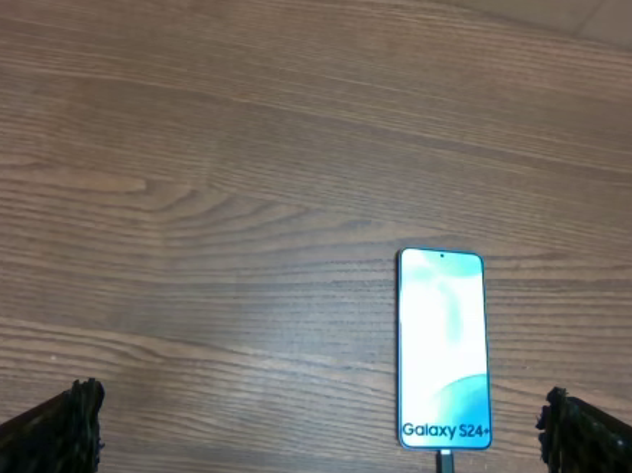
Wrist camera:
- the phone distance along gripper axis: 211 mm
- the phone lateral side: right
